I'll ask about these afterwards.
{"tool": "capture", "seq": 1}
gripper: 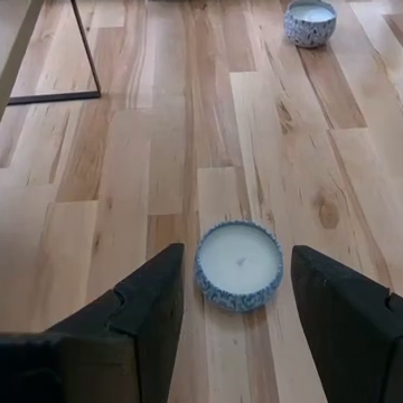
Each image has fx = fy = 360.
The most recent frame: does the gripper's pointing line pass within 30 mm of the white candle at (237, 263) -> no
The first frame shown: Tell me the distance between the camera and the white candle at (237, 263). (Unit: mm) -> 257 mm
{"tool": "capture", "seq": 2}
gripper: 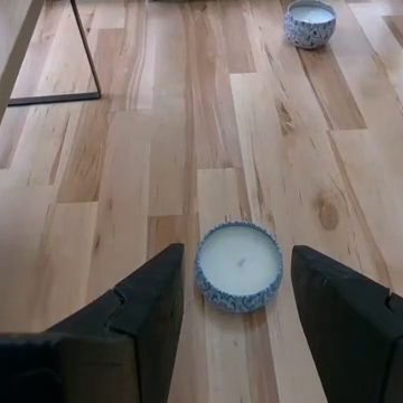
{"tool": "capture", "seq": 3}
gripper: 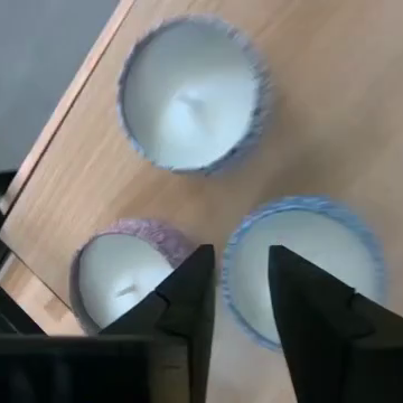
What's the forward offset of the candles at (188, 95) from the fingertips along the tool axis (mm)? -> 53 mm
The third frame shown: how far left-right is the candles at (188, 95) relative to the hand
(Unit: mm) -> 18 mm to the left
